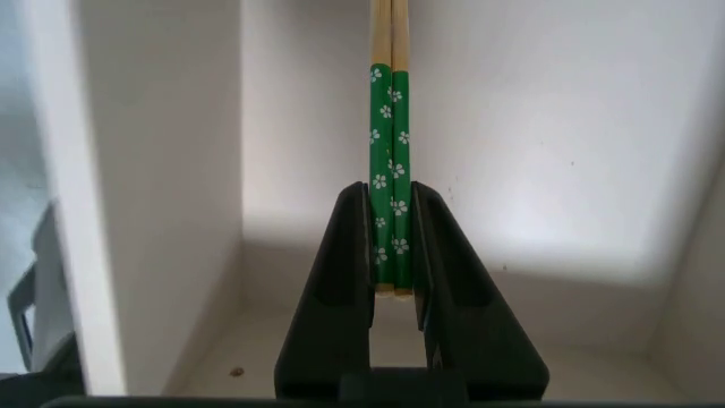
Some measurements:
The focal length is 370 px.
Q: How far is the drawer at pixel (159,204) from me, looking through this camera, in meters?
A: Roughly 0.191 m.
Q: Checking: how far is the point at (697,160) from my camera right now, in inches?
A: I'd say 9.2 in.
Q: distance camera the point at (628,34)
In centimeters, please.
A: The camera is 22.2 cm from the point at (628,34).
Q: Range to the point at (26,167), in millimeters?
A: Roughly 704 mm from the viewpoint.
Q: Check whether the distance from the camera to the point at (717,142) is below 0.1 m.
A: No.
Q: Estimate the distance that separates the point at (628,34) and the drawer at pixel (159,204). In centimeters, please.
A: Around 28.7 cm.
